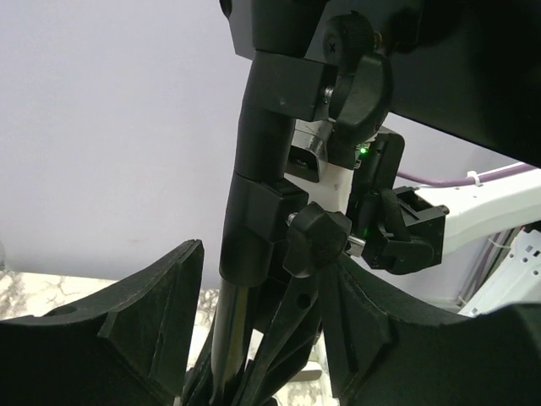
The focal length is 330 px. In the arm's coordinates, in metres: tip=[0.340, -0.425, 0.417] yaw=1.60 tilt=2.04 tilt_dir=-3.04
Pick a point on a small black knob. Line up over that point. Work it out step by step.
Small black knob: pixel (348, 37)
Going straight down, the gripper lands at: (241, 365)
Gap right in the picture ≈ 0.019 m
Gap up in the picture ≈ -0.013 m (as if seen from straight overhead; perspective puts the point's pixel above the landing spot)
Picture right, in the arm's axes = (cos(yaw), sin(yaw)) = (cos(1.60), sin(1.60)) = (-0.029, 1.000)
Picture up, in the arm's axes = (-sin(yaw), cos(yaw)) = (-1.000, -0.029)
Move = gap right × picture right + gap up × picture up = 0.019 × (-0.029, 1.000) + (-0.013) × (-1.000, -0.029) = (0.012, 0.019) m
Target = tip + move = (0.340, -0.425) + (0.012, 0.019) = (0.352, -0.406) m
Distance to move = √(0.012² + 0.019²) = 0.022 m
Already lined up (within 0.02 m)? 0.022 ≥ 0.02, so no
